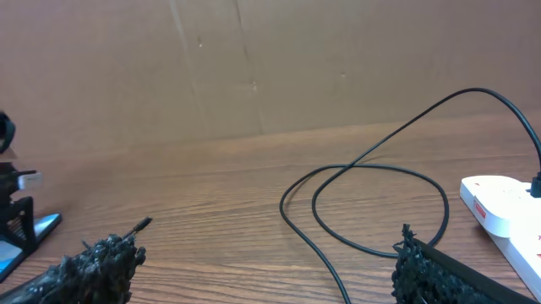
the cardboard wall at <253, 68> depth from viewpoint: 0.594 meters.
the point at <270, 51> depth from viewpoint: 0.571 meters.
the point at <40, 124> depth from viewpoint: 0.781 meters.
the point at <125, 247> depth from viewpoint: 0.089 meters.
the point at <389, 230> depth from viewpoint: 0.325 meters.
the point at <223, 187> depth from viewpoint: 0.480 meters.
